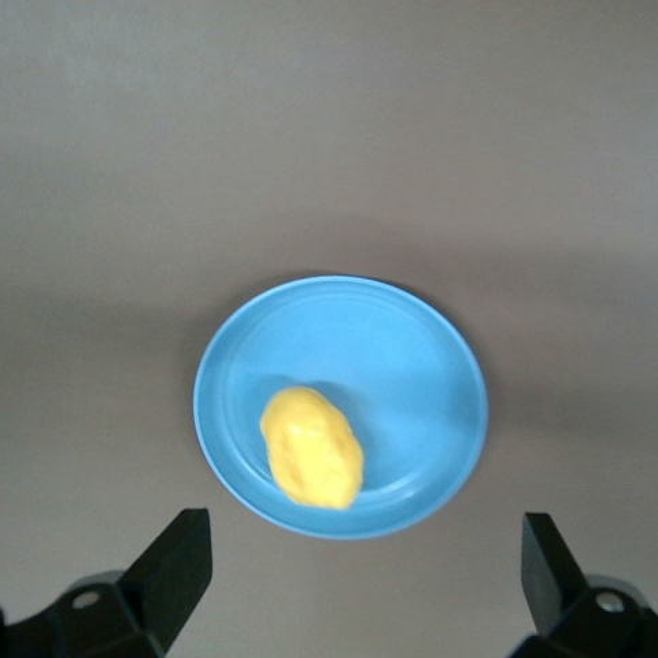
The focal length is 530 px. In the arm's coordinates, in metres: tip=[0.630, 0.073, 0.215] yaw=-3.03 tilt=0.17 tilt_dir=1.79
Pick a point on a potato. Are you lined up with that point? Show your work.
Potato: pixel (314, 448)
Where the gripper would land: (381, 332)
Offset right in the image ≈ -0.043 m
Offset up in the image ≈ -0.062 m
Image right, in the arm's axes = (cos(yaw), sin(yaw)) = (cos(-3.03), sin(-3.03)) = (-0.994, -0.111)
Image up, in the arm's axes = (-sin(yaw), cos(yaw)) = (0.111, -0.994)
Move = offset right * image right + offset up * image up = -0.043 * (-0.994, -0.111) + (-0.062) * (0.111, -0.994) = (0.036, 0.066) m
Target = tip + move = (0.630, 0.073) + (0.036, 0.066) = (0.666, 0.139) m
Distance to move = sqrt(0.036^2 + 0.066^2) = 0.075 m
Lined up (within 0.02 m)? 0.075 >= 0.02, so no
